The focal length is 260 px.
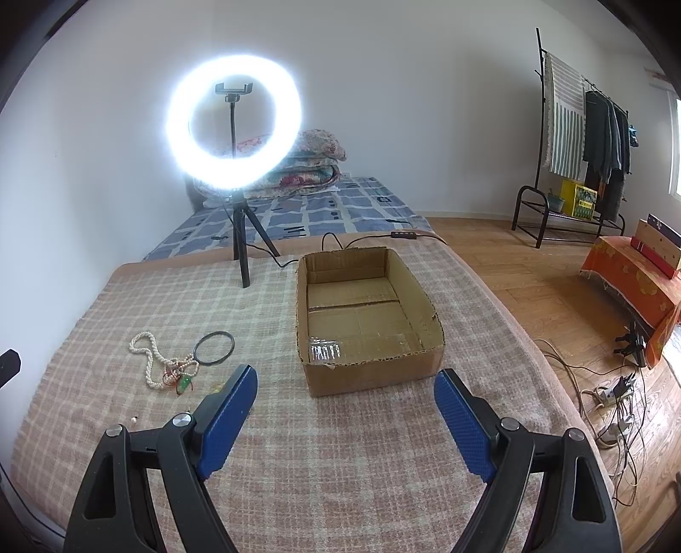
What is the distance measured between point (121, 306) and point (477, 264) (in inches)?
57.59

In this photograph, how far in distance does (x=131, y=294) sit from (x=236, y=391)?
0.640 metres

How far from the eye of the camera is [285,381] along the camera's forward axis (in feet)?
1.040

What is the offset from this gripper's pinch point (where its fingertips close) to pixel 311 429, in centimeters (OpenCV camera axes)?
(-3.6, 11.1, 13.2)

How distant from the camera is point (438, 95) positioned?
50.99 inches

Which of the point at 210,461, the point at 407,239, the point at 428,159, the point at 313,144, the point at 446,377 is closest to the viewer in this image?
the point at 210,461

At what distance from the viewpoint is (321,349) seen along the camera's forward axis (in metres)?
0.357

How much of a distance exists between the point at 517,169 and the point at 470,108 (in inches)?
25.68

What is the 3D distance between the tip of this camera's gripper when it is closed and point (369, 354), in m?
0.216

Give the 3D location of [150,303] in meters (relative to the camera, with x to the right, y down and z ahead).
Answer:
(-0.426, 0.017, 0.466)

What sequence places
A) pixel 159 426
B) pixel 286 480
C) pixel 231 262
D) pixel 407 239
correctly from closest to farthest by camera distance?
1. pixel 286 480
2. pixel 159 426
3. pixel 231 262
4. pixel 407 239

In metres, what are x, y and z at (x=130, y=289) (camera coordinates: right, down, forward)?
(-0.557, -0.019, 0.519)

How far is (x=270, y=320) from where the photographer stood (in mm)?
418

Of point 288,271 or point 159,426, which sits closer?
point 159,426

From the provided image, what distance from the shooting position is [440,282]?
48.7 centimetres

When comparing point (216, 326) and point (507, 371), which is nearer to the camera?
point (507, 371)

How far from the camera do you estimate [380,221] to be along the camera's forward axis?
826 mm

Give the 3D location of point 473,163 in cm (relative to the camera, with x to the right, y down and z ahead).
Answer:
(96.3, -98.2, 158.7)

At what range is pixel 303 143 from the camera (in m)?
1.033

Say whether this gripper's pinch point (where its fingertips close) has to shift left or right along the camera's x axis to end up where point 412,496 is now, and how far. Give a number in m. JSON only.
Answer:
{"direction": "right", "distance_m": 0.066}

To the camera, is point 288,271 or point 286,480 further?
point 288,271

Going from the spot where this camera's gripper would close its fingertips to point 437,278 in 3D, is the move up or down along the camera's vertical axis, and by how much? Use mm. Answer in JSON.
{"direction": "up", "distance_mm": 72}

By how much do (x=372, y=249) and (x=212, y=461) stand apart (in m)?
0.448

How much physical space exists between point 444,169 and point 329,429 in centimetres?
187.4

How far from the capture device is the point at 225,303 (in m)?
0.460

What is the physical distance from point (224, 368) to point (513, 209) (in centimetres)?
234.0

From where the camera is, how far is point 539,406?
0.247 m
